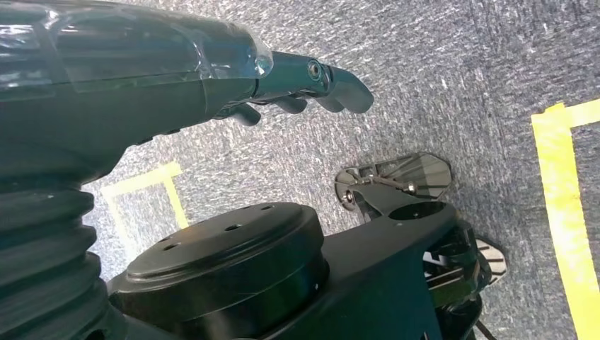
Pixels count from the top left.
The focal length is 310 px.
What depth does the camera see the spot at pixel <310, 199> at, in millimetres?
Roughly 630 mm
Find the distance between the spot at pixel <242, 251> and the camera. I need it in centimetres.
Roughly 12.5 cm
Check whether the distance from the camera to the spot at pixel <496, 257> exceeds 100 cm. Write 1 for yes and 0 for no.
0
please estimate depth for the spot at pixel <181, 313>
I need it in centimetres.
Roughly 12.0 cm
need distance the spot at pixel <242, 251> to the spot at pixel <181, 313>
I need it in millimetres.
Roughly 33 mm
